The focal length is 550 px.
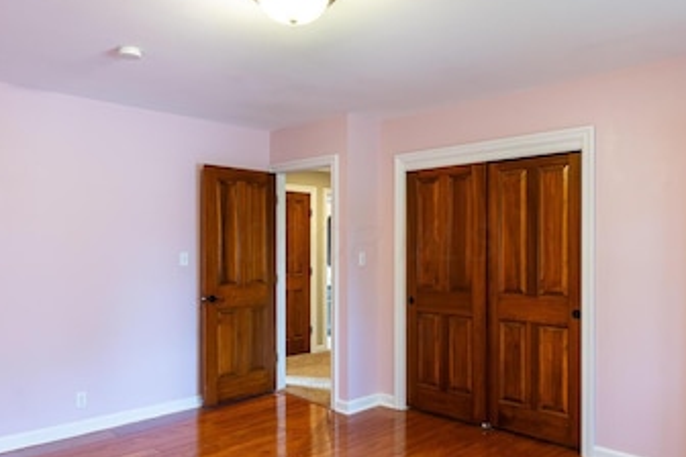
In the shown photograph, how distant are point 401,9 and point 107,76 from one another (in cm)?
206

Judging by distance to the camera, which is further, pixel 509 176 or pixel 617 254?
pixel 509 176

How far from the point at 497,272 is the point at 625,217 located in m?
1.00

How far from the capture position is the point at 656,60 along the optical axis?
10.2ft

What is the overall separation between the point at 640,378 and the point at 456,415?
4.77 feet

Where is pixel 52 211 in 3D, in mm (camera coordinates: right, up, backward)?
(-2042, 116, -4009)

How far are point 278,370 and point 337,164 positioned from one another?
2.05 meters

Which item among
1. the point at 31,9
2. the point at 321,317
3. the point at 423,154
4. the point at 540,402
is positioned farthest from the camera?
the point at 321,317

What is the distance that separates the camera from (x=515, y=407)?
386 cm

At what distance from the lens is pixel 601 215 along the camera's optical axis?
3388 mm

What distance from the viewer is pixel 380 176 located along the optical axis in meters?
4.71

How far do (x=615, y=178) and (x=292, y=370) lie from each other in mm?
3991

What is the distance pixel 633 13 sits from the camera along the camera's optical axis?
98.1 inches

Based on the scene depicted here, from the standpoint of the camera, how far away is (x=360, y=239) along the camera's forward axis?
181 inches

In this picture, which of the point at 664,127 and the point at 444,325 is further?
the point at 444,325

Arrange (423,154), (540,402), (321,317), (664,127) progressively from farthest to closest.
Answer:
(321,317) > (423,154) > (540,402) > (664,127)

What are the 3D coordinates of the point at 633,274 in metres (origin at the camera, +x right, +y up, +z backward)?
(1.75, -0.28, -3.24)

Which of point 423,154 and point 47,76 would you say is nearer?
point 47,76

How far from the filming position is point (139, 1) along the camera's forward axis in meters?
2.49

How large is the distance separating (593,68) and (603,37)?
54 centimetres

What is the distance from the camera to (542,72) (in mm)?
3393

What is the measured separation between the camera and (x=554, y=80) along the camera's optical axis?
11.7 feet

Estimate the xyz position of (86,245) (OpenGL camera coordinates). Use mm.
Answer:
(-1876, -134, -4165)
